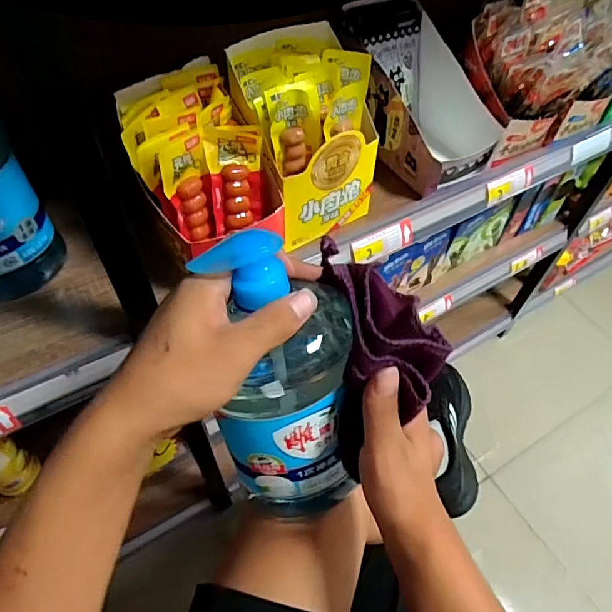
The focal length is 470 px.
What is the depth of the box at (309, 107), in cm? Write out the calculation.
Endpoints: (282, 27), (352, 222)
Real size ≈ 23.8 cm
Size in pixels = sqrt((352 - 282)^2 + (222 - 27)^2) = 207 px
Distance from the camera = focal length * real size / size in pixels = 470 * 23.8 / 207 = 54.0 cm
